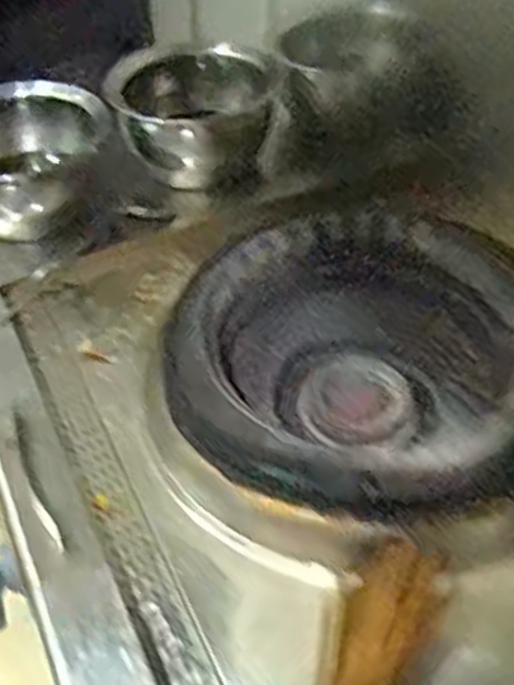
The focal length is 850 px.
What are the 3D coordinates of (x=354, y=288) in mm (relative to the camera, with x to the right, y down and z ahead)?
(124, -71, 1118)

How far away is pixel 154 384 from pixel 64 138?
0.467m

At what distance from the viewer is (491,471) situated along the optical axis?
84.5 centimetres

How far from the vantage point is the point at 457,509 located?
33.37 inches

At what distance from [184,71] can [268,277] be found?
412 millimetres

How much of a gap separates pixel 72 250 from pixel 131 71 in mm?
317

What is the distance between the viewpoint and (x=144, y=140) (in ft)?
3.902

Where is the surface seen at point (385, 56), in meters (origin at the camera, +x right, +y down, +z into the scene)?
(0.193, -0.436, 1.300)

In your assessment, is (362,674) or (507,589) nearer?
(362,674)

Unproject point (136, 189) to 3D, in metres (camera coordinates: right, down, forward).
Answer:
(-0.177, -0.224, 1.223)

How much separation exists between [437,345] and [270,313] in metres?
0.208

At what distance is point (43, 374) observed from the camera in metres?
1.038

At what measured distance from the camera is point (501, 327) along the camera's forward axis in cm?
105.7

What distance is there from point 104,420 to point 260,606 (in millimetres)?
301

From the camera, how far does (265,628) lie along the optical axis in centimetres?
82.6

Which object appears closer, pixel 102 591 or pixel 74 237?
pixel 102 591

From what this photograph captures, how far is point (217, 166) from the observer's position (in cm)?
126.5

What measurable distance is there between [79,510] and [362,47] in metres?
0.810

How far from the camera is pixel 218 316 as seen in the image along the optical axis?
3.444 feet

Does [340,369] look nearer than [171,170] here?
Yes

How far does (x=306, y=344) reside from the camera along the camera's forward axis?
1.102 m

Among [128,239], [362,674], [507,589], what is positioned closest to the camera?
[362,674]

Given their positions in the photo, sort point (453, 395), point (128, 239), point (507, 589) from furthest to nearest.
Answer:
point (128, 239)
point (453, 395)
point (507, 589)
